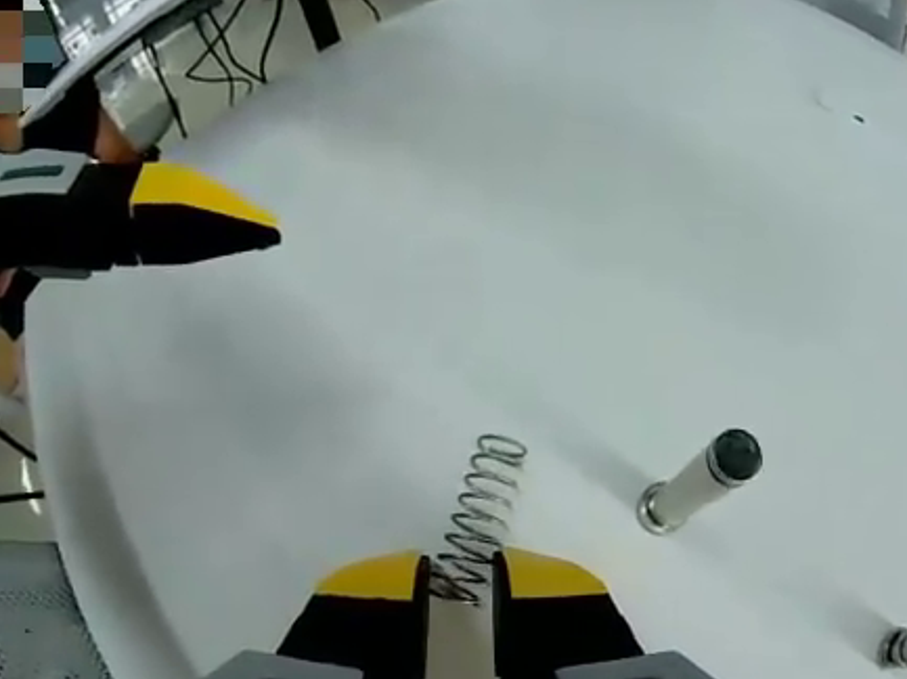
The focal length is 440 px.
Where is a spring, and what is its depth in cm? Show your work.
Pixel: (480, 524)
Endpoints: (457, 512), (507, 529)
Span in pixels = sqrt((507 - 457)^2 + (529 - 512)^2) = 53 px
Physical span: about 1.6 cm
Distance = focal length * physical span / span in pixels = 440 * 1.6 / 53 = 13.3 cm
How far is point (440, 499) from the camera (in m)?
0.14
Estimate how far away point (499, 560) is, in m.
0.10
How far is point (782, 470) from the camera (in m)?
0.12
